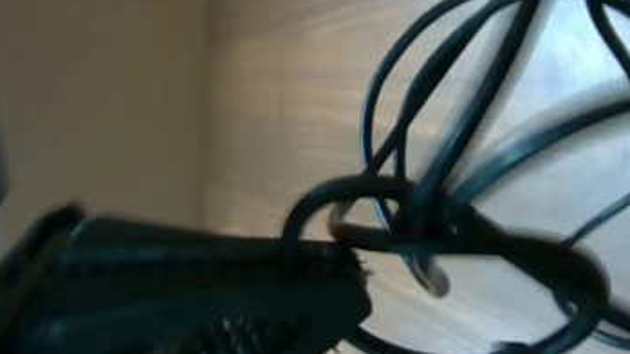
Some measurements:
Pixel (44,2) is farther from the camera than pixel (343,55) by 0.21 m.
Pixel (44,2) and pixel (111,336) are 0.83 m apart.
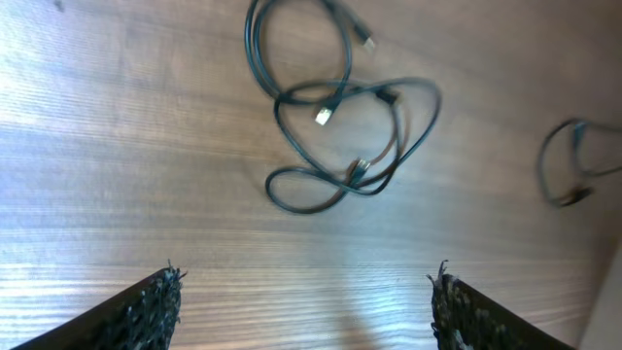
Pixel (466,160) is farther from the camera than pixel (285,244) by 0.08 m.
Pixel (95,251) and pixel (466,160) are 0.46 m apart.
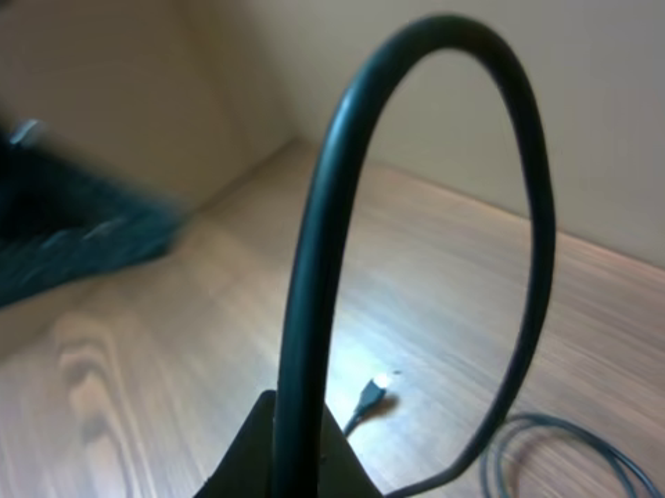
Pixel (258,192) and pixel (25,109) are 0.42 m apart.
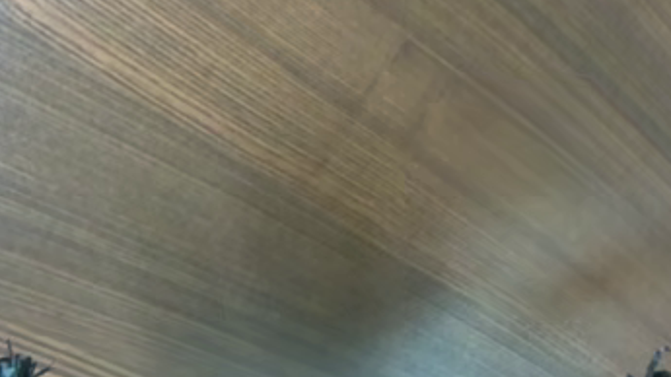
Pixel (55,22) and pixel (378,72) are 0.16 m apart.
